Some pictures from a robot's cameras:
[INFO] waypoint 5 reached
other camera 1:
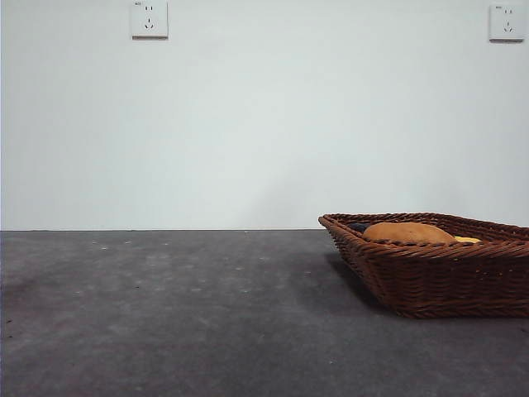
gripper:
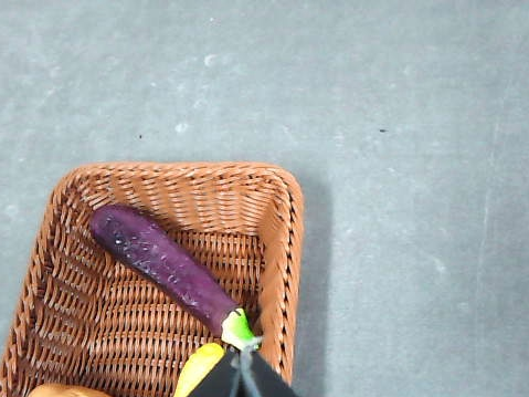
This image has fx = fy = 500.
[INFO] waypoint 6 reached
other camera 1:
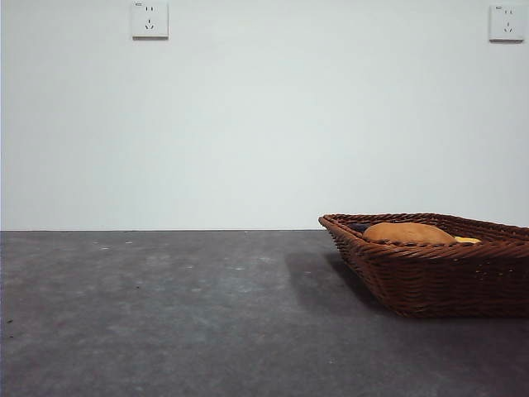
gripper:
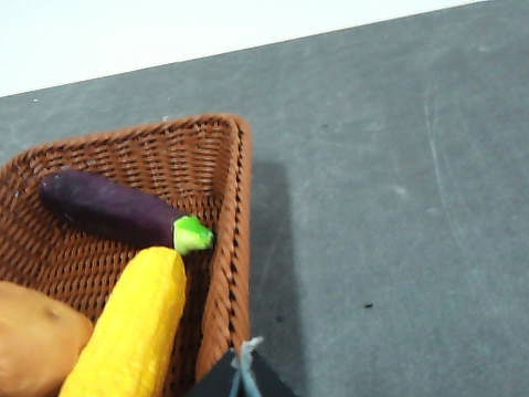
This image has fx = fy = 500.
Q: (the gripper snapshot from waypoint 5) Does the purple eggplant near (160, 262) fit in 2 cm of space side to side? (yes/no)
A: no
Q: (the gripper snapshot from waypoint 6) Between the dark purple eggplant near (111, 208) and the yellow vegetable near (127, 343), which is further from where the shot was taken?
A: the dark purple eggplant
